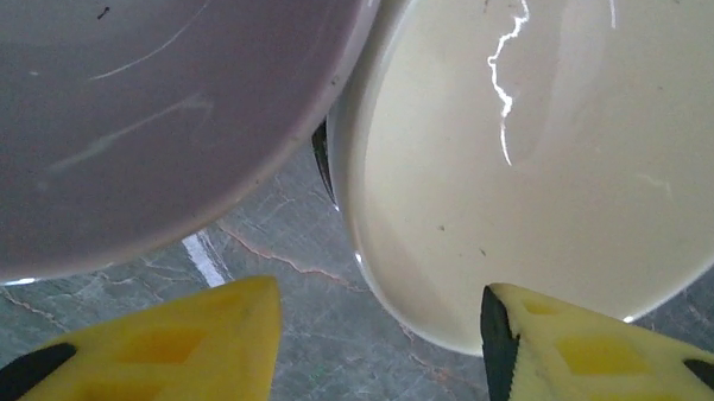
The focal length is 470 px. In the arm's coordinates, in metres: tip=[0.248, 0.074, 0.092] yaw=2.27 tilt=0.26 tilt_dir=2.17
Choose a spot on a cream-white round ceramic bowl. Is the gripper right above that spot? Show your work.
Cream-white round ceramic bowl: pixel (544, 121)
Going straight down, the gripper lands at: (380, 310)
Gap right in the picture ≈ 0.064 m
Gap up in the picture ≈ 0.011 m
Picture right, in the arm's axes = (cos(yaw), sin(yaw)) = (cos(2.27), sin(2.27)) = (-0.644, 0.765)
Picture up, in the arm's axes = (-sin(yaw), cos(yaw)) = (-0.765, -0.644)
Move = gap right · picture right + gap up · picture up = 0.064 · (-0.644, 0.765) + 0.011 · (-0.765, -0.644) = (-0.050, 0.042) m
Target = tip + move = (0.248, 0.074) + (-0.050, 0.042) = (0.198, 0.116) m
Length of the move = √((-0.050)² + 0.042²) = 0.065 m
Lined up (within 0.02 m)? 0.065 ≥ 0.02, so no
